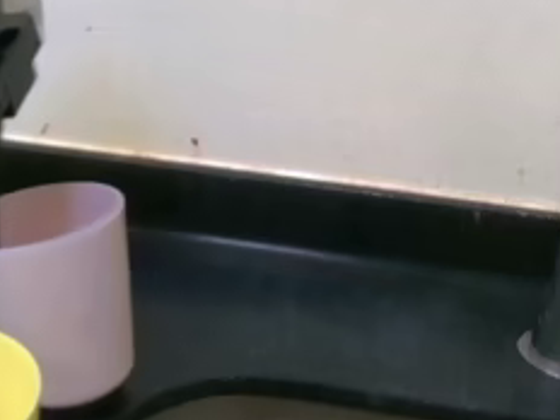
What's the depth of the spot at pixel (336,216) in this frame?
0.498 meters or so.
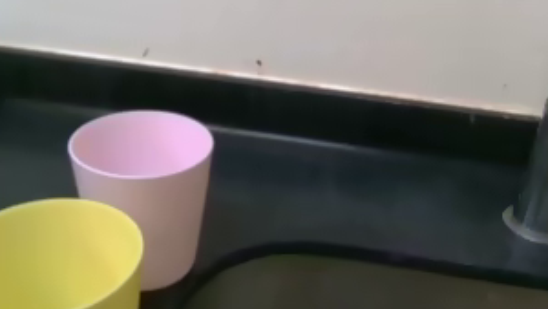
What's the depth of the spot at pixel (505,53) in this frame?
0.461 meters or so.
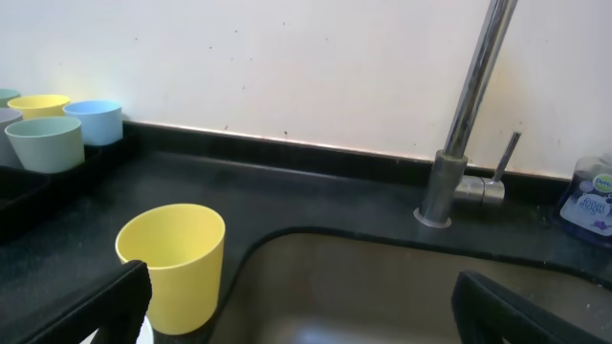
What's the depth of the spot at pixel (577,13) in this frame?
0.381 meters or so.
